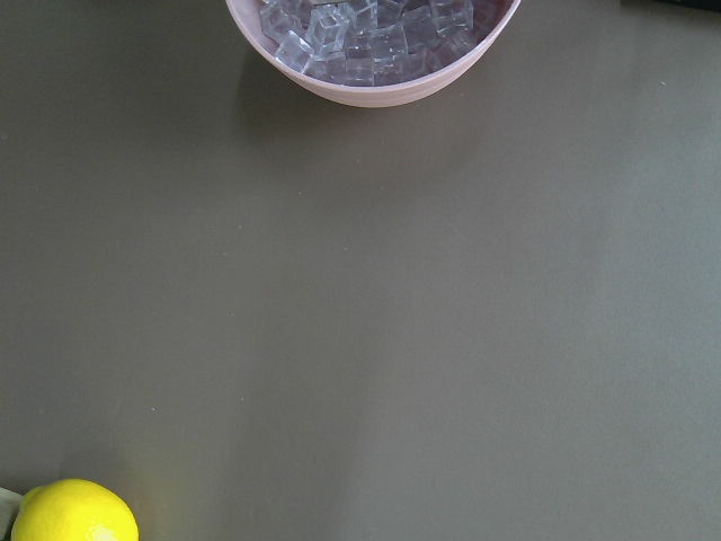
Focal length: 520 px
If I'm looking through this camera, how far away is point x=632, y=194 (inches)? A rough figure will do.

about 15 in

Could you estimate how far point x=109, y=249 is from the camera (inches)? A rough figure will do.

about 16 in

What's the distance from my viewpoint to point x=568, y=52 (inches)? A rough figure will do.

about 16 in

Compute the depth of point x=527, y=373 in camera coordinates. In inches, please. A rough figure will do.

about 15 in

